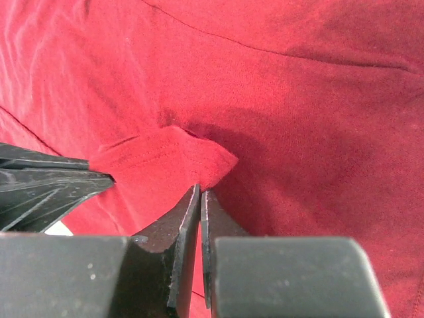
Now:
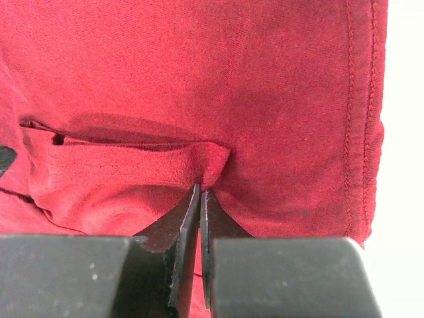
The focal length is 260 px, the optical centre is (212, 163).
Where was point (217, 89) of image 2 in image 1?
[328, 187]
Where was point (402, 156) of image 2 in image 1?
out of view
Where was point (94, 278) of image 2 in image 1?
on the gripper
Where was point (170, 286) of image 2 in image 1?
on the gripper
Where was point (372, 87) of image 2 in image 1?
out of view
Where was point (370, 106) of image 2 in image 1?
out of view
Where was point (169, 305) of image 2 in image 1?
on the gripper
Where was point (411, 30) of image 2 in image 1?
out of view
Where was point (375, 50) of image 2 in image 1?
out of view
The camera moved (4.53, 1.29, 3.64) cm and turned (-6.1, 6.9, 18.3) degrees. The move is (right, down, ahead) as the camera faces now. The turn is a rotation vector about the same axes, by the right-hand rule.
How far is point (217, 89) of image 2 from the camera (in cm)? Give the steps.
Same point in image 1: (328, 187)
Lens distortion: small
With the camera's turn undone = (328, 187) rotated by (6.1, -6.9, -18.3) degrees = (290, 128)
Shift in x = 290 − 217 = 73 px
Pixels from centre = 290 − 212 = 78 px
Depth = (focal length × move right − pixels from centre × move ahead) / shift = (260 × 4.53 − 78 × 3.64) / 73 = (1177.8 − 283.92) / 73 = 893.88 / 73 = 12.2 cm
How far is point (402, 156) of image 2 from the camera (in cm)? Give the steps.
Same point in image 1: out of view, so can't triangulate
Estimated depth ≈ 10.6 cm
